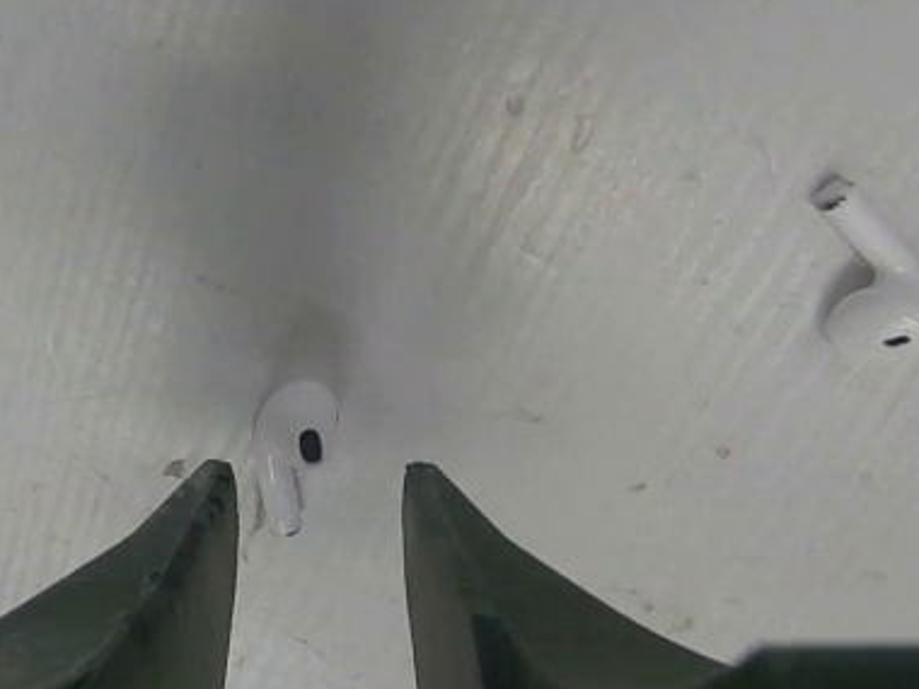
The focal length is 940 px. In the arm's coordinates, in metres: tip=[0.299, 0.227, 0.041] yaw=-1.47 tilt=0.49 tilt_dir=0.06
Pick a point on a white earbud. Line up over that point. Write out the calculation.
White earbud: pixel (888, 320)
Where the gripper would land: (320, 422)
Error right in the picture ~ 0.094 m
Error up in the picture ~ 0.023 m
Picture right, in the arm's axes = (cos(yaw), sin(yaw)) = (cos(-1.47), sin(-1.47)) = (0.101, -0.995)
Picture up, in the arm's axes = (-sin(yaw), cos(yaw)) = (0.995, 0.101)
Move = error right * picture right + error up * picture up = 0.094 * (0.101, -0.995) + 0.023 * (0.995, 0.101) = (0.032, -0.091) m
Goal = tip + move = (0.299, 0.227) + (0.032, -0.091) = (0.331, 0.136) m
Length of the move = sqrt(0.032**2 + (-0.091)**2) = 0.096 m
Lined up before the move (within 0.02 m)? 0.096 >= 0.02, so no
